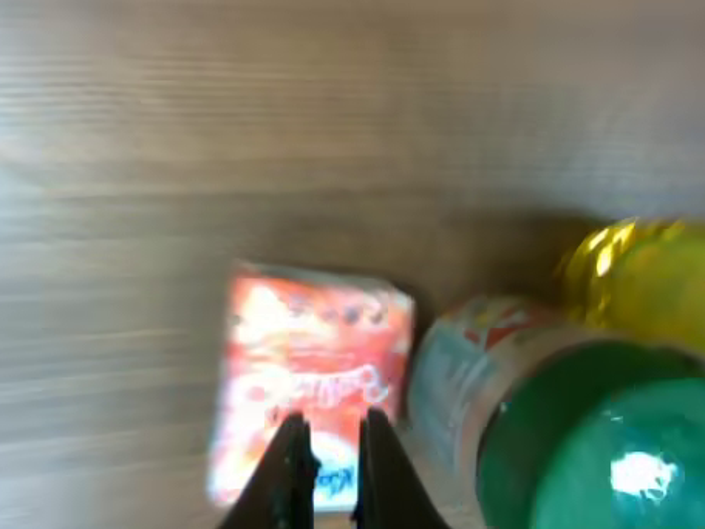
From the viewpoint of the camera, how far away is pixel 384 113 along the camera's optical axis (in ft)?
0.557

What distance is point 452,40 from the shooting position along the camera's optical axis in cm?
17.1

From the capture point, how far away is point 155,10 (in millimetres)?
150

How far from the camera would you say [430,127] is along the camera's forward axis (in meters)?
0.174

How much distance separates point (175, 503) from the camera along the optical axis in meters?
0.177

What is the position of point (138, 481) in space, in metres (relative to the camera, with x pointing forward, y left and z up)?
(0.173, 0.075, -0.076)

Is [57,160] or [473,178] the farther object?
[473,178]

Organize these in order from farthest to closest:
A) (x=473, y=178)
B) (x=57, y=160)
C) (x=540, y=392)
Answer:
(x=473, y=178) → (x=57, y=160) → (x=540, y=392)

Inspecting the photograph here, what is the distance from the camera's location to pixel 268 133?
0.163 m

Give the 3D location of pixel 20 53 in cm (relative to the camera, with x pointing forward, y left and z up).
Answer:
(14.5, 9.9, 6.3)

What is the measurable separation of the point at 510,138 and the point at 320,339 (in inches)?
3.92

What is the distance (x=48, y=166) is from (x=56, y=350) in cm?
5.9

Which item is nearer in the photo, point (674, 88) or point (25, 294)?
point (25, 294)

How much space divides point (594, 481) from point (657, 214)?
0.430 feet

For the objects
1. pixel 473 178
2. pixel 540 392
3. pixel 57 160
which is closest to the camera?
pixel 540 392

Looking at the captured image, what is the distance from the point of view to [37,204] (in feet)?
0.499

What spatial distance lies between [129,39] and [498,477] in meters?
0.160

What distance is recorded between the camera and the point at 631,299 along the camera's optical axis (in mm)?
160

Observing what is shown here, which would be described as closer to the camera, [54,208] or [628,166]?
[54,208]

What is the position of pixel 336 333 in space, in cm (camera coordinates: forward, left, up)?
(15.1, 0.5, -2.1)

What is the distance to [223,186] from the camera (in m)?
0.163

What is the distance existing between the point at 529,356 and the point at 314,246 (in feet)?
0.256

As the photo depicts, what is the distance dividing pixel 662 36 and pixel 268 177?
15.6 centimetres
